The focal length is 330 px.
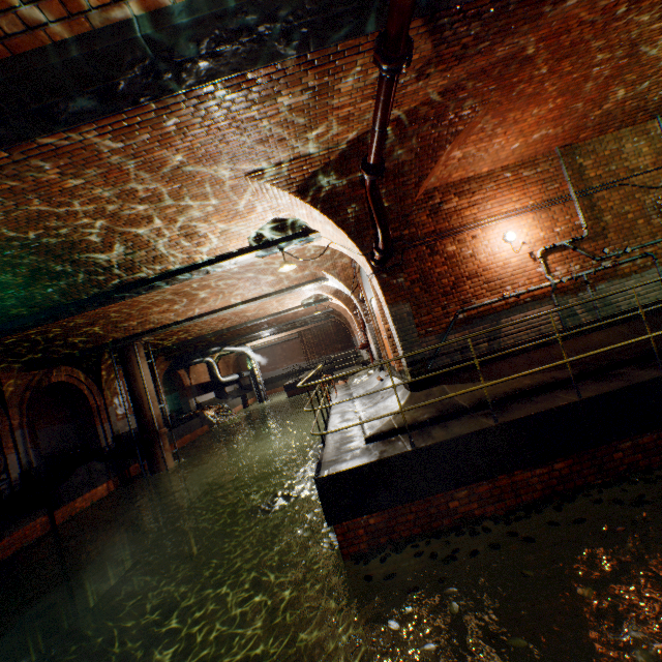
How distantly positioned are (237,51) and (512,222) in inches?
255

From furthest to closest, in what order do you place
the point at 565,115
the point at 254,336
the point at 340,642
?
the point at 254,336
the point at 340,642
the point at 565,115

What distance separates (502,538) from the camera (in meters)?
4.71

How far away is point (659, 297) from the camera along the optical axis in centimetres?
701

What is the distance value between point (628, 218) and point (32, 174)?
10375 mm

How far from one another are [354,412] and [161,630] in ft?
31.6

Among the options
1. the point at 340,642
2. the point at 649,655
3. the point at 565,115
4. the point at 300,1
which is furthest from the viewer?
the point at 340,642

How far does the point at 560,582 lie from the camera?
15.3 feet

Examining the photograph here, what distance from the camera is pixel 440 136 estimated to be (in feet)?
18.5

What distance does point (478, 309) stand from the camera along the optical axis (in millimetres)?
7109

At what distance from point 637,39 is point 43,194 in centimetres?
868

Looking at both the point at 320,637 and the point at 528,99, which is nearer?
the point at 528,99

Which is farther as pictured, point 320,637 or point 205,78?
point 320,637

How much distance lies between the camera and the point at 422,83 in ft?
14.4

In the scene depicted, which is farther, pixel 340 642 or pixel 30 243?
pixel 340 642

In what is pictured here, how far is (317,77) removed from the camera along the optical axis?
361cm

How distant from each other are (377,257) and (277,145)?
9.01 feet

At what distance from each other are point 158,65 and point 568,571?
297 inches

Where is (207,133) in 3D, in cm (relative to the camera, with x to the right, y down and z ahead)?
(-152, -242, 407)

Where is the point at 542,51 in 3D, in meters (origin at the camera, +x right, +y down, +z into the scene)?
(2.88, -3.81, 4.51)

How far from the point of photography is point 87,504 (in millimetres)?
12227

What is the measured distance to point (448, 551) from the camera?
472 centimetres

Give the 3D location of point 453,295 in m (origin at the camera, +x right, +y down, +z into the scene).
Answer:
(2.64, -0.77, 7.14)
